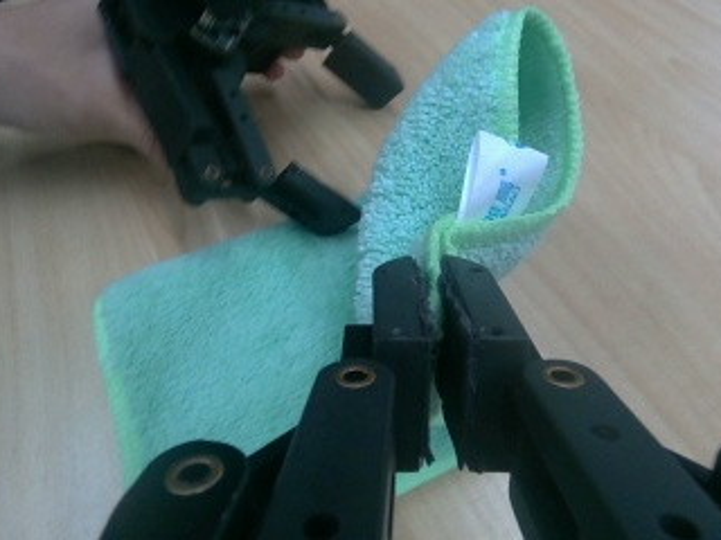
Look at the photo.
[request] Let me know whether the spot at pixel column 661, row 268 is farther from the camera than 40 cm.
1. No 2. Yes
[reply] 1
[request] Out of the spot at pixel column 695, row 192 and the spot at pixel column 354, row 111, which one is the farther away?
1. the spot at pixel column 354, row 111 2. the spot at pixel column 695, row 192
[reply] 1
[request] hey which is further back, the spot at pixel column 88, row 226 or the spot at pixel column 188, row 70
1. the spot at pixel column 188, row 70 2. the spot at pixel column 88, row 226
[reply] 2
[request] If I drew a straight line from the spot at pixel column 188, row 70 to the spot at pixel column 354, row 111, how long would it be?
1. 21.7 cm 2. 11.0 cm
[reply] 2
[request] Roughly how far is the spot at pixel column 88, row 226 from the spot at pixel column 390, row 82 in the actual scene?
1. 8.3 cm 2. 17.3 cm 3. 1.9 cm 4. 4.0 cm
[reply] 2
